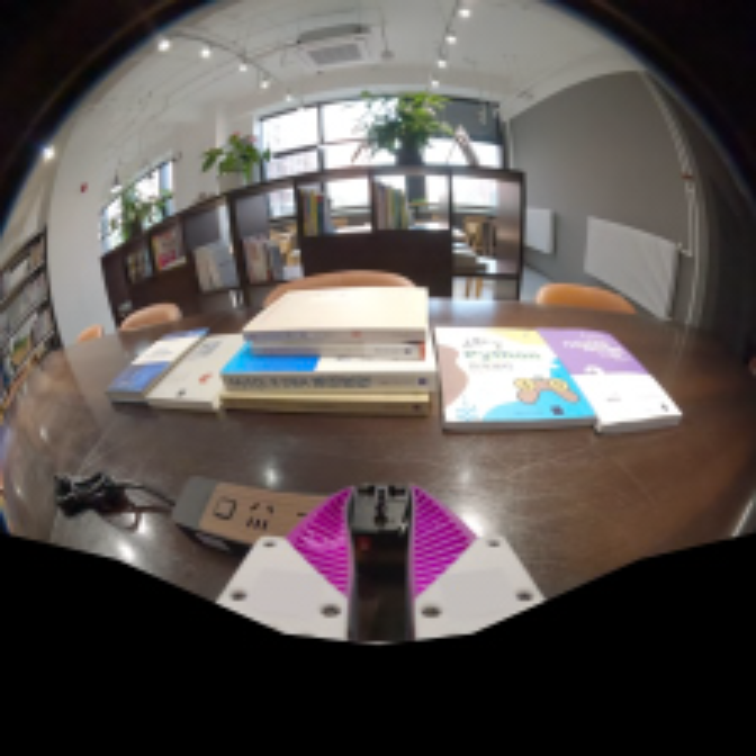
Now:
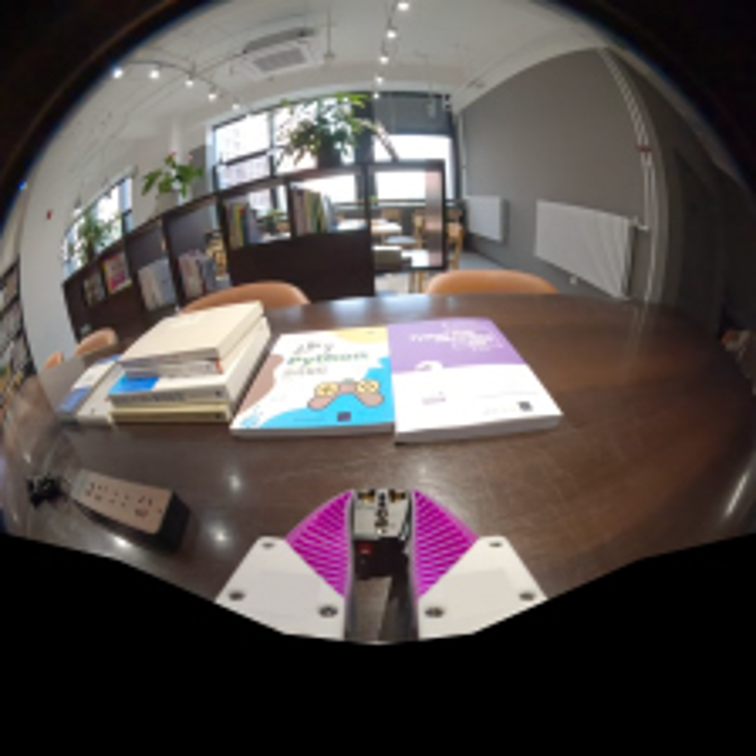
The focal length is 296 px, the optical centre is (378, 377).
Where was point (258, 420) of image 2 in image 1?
[475, 412]
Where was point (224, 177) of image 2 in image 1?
[269, 170]
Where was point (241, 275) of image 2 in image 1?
[314, 264]
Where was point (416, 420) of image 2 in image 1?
[610, 415]
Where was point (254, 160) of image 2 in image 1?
[302, 154]
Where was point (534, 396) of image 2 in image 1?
[665, 400]
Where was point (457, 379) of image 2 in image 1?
[618, 383]
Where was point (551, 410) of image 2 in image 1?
[676, 411]
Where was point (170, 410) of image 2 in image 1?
[341, 397]
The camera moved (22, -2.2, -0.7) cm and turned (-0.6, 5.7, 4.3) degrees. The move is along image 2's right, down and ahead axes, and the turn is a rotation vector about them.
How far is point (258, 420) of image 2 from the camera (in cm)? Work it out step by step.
Match in image 1: (475, 412)
Lens distortion: too large to triangulate
Depth ~ 32.9 cm
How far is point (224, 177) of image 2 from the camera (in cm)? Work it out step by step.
Match in image 1: (269, 170)
Lens distortion: too large to triangulate
Depth ~ 454.6 cm
